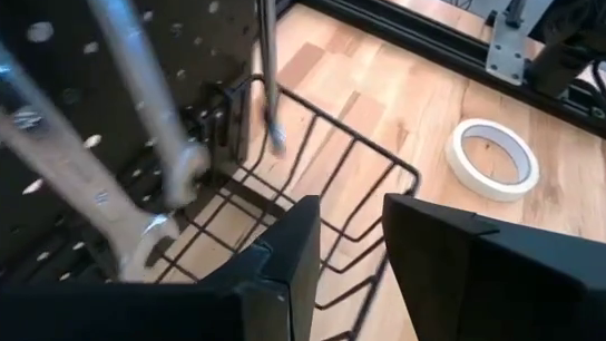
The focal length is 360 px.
<question>Which way should the wrist camera pan, right or left, to bring the tape roll to the middle of the image?
(A) right
(B) left</question>
<answer>(A) right</answer>
<question>In a selfie-style mirrored version of this photo, is the tape roll on the right side?
(A) no
(B) yes</question>
<answer>(A) no</answer>
